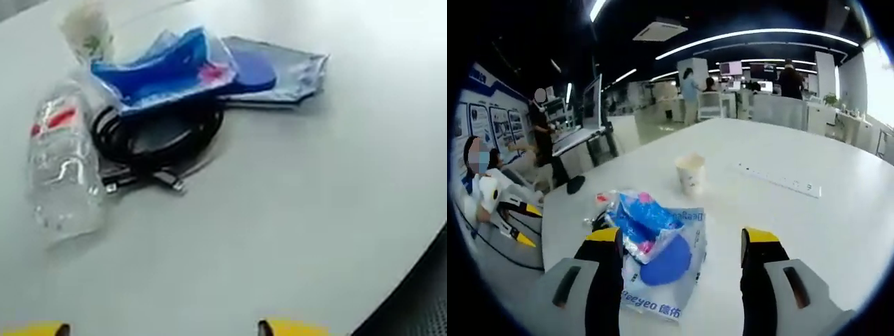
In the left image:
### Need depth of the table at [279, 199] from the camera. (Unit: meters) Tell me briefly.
Roughly 0.233 metres.

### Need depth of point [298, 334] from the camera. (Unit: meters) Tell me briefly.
Roughly 0.093 metres.

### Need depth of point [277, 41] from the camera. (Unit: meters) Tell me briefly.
Roughly 0.416 metres.

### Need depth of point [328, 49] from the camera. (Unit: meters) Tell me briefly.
Roughly 0.393 metres.

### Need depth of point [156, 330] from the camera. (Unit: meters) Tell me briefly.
Roughly 0.171 metres.

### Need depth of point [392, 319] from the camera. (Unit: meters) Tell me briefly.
Roughly 0.165 metres.

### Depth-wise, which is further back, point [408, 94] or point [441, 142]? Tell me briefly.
Probably point [408, 94].

